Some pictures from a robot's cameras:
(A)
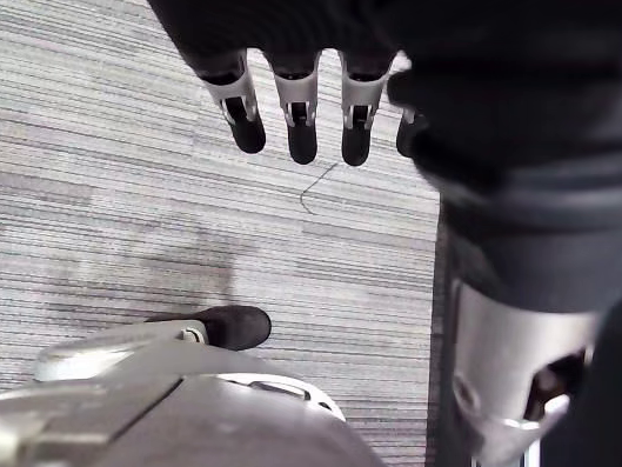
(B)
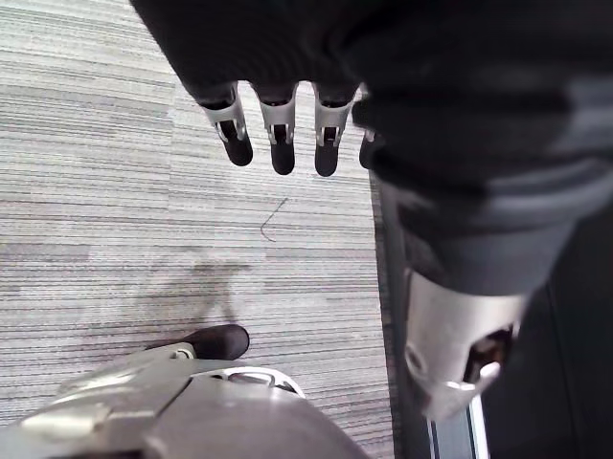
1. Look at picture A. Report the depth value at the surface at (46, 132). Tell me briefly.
Somewhere near 0.545 metres.
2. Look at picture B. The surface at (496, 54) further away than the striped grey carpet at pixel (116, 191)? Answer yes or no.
No
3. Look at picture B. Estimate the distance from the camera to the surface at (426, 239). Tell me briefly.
Looks like 0.070 metres.
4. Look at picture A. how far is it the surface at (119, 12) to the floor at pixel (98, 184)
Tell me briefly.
Looks like 0.284 metres.
